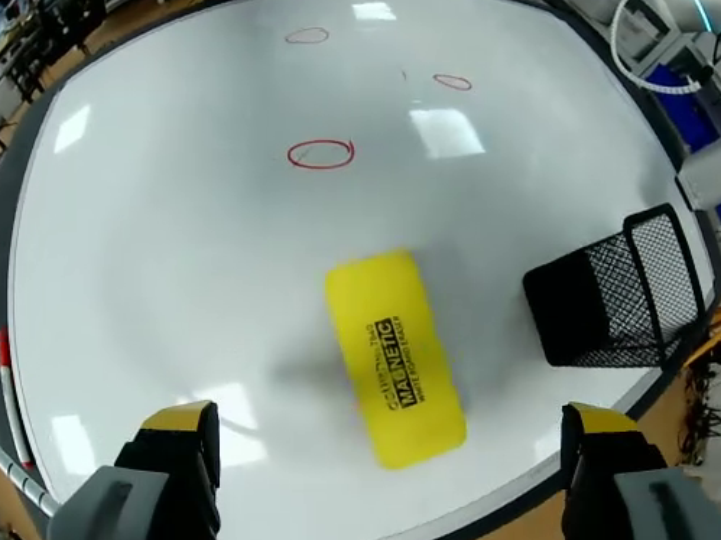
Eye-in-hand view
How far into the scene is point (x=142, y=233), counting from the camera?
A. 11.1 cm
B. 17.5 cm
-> B. 17.5 cm
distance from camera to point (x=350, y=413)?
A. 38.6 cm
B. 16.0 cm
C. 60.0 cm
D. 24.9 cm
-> B. 16.0 cm
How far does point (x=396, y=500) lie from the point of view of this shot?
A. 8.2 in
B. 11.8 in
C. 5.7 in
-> C. 5.7 in
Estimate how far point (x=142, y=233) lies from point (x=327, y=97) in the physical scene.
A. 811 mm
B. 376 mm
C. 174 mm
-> C. 174 mm
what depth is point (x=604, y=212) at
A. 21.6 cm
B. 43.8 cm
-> A. 21.6 cm
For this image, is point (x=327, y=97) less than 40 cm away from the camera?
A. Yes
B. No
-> A. Yes
